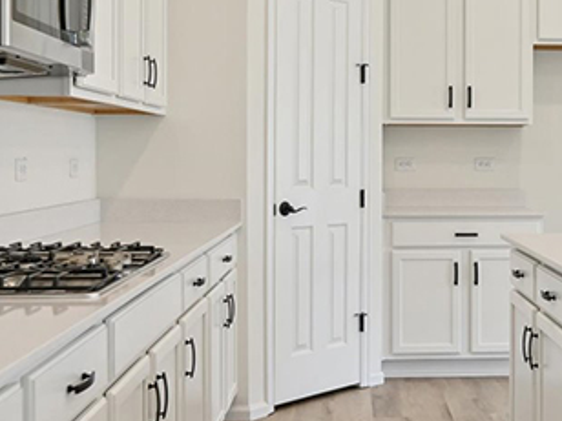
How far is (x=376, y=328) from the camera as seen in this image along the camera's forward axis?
174 inches

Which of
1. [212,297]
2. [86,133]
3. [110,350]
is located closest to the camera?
[110,350]

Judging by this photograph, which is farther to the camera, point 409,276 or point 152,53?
point 409,276

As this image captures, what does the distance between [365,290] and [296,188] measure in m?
0.70

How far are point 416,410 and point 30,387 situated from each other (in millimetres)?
2888

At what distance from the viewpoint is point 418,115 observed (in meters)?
4.75

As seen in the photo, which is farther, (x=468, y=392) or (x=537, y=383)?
(x=468, y=392)

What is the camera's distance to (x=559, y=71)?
495 cm

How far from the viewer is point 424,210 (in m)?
4.68

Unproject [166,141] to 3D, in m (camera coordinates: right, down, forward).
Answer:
(-0.47, -0.30, 3.86)

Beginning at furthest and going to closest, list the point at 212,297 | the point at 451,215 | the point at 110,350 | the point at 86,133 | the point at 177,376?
the point at 451,215 → the point at 86,133 → the point at 212,297 → the point at 177,376 → the point at 110,350

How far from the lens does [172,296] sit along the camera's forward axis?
2.47m

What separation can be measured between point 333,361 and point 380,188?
0.88 meters

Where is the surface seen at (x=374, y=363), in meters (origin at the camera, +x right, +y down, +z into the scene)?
(0.49, 0.77, 4.45)

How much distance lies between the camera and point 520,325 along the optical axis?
3.03 metres

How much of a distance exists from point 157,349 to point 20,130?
1.11 metres

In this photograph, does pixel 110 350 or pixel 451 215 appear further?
pixel 451 215

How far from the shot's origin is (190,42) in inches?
152

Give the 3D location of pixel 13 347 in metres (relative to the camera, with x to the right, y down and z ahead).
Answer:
(-0.39, 0.20, 1.39)

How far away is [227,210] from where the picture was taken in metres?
3.84

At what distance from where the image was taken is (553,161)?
4.99 meters

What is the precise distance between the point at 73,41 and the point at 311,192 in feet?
6.08

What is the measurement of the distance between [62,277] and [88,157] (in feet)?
6.16
